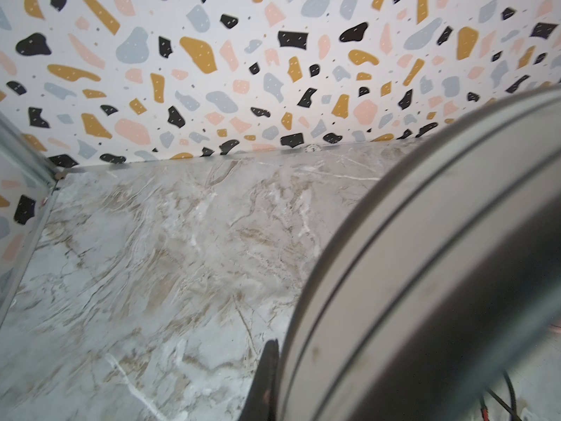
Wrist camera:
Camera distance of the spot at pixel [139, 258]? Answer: 406 millimetres
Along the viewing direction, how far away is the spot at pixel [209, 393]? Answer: 299 millimetres
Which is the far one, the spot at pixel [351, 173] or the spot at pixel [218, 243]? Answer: The spot at pixel [351, 173]
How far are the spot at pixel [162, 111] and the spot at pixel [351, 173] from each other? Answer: 400 millimetres
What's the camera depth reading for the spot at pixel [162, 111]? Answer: 478 millimetres
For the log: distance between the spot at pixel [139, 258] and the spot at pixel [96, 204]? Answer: 157 millimetres
